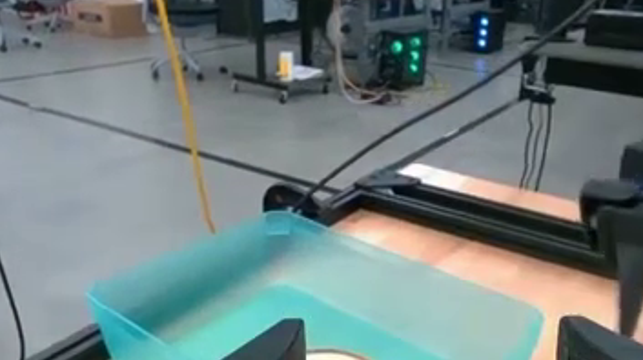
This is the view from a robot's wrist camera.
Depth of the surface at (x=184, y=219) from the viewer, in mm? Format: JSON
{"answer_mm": 2686}

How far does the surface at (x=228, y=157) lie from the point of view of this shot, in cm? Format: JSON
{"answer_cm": 342.3}

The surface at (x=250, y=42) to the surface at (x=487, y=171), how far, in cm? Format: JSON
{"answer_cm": 314.9}

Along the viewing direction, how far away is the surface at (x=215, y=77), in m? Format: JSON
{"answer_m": 5.289}

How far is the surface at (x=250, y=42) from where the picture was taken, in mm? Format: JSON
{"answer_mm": 5694}

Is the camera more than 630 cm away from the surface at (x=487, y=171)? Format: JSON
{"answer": false}

